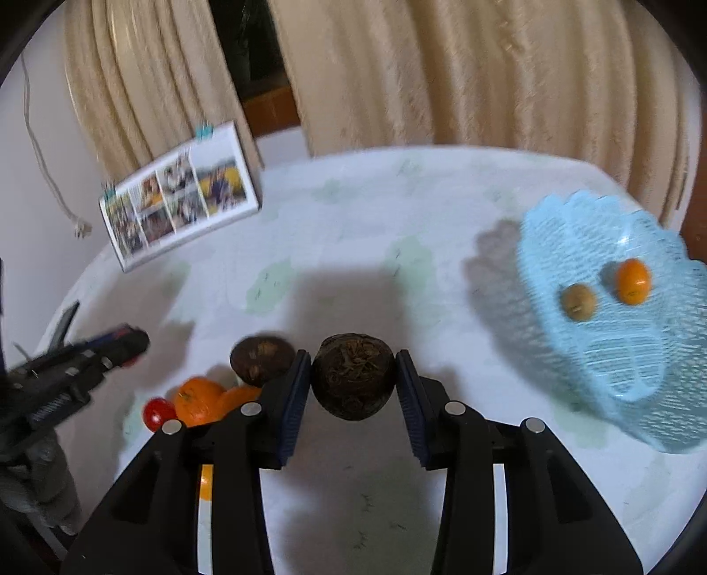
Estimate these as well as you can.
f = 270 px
**Compared to the spot at pixel (395, 246), how much farther from the lens is the spot at pixel (459, 127) in inches?**
8.8

**How far does the camera sit from the spot at pixel (462, 150) in inches?**
14.2

**Give me the depth of the spot at pixel (435, 148). Use inches.**
14.5

**Depth to the spot at pixel (308, 251), please. Use inches.**
10.2

